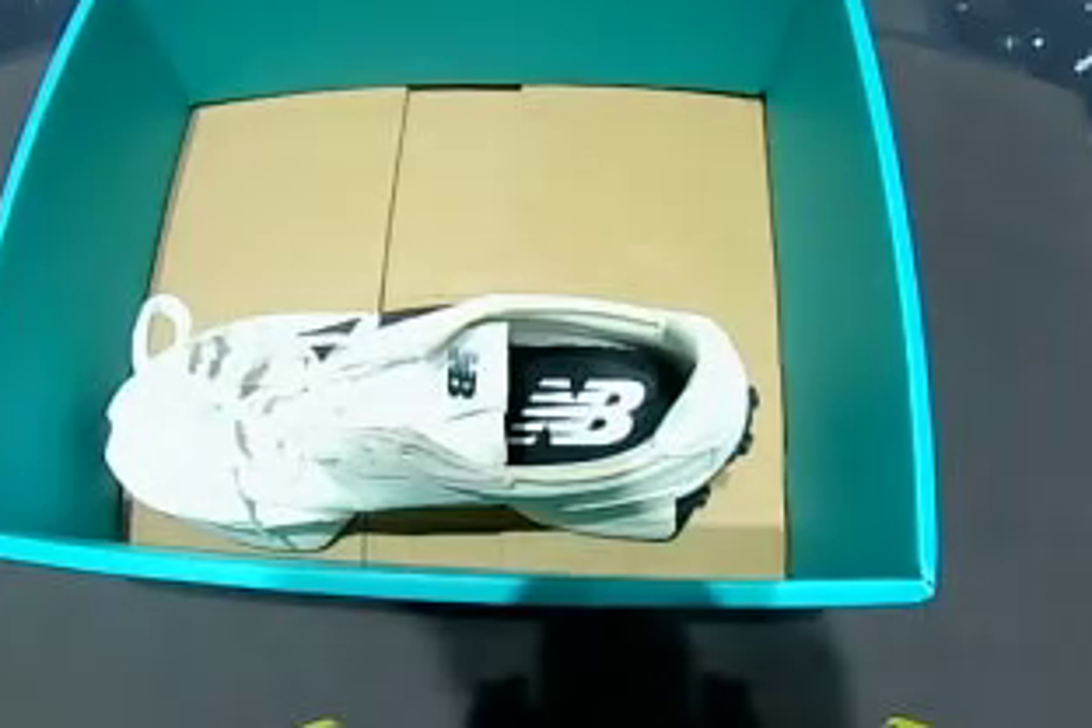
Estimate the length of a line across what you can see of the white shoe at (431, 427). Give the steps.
Real size ≈ 7.4 cm
Opposite edges: (430, 310), (433, 509)
Size in the image = √((433 - 430)² + (509 - 310)²) = 199 px
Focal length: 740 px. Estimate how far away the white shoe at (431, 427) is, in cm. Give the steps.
Depth = focal length × real size / size in the image = 740 × 7.4 / 199 = 27.5 cm
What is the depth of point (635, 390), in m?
0.316
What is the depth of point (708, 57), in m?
0.366
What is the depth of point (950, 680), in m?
0.368
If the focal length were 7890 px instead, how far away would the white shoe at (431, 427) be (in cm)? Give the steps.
Depth = focal length × real size / size in the image = 7890 × 7.4 / 199 = 293.4 cm
